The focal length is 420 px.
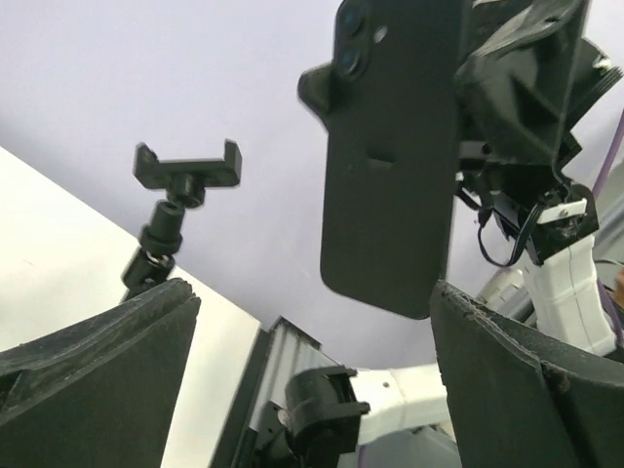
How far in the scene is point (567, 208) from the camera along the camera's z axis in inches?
12.35

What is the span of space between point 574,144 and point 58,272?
570mm

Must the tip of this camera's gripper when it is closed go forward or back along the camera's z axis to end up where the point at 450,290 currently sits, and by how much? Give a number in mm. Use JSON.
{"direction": "back", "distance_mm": 23}

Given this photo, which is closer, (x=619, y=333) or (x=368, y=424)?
(x=368, y=424)

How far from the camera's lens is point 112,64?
66.0 centimetres

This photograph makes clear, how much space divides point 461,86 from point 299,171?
1.802 feet

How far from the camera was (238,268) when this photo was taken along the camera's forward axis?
0.750m

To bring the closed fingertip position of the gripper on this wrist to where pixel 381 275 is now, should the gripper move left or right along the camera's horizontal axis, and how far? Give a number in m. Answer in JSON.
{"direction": "right", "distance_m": 0.032}

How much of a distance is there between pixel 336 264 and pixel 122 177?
60.5 centimetres

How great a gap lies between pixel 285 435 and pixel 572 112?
1.328 feet

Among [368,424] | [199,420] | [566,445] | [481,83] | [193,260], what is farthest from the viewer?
[193,260]

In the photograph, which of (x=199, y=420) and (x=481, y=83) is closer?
(x=481, y=83)

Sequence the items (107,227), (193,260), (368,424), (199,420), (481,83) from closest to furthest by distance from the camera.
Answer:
(481,83)
(368,424)
(199,420)
(107,227)
(193,260)

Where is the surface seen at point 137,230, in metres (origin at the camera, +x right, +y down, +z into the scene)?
(-0.299, -0.006, 0.736)

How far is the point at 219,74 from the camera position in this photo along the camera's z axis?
656 mm

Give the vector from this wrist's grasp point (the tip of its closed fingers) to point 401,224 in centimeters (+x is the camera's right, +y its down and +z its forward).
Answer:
(3.9, -2.2, 3.4)

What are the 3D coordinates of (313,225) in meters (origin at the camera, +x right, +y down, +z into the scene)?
(0.003, -0.014, 0.722)

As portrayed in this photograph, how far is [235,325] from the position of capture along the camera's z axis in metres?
0.673

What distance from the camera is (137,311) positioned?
4.25 inches

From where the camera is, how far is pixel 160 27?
0.641 metres

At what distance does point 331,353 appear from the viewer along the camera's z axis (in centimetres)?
79.1

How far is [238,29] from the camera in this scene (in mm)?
636

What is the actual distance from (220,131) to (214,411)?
1.370 ft

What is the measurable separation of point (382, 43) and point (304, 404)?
0.351 metres

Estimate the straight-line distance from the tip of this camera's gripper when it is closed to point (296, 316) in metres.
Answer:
0.637

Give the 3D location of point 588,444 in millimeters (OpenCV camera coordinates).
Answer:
(38, 29, 56)

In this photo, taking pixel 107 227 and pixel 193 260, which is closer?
pixel 107 227
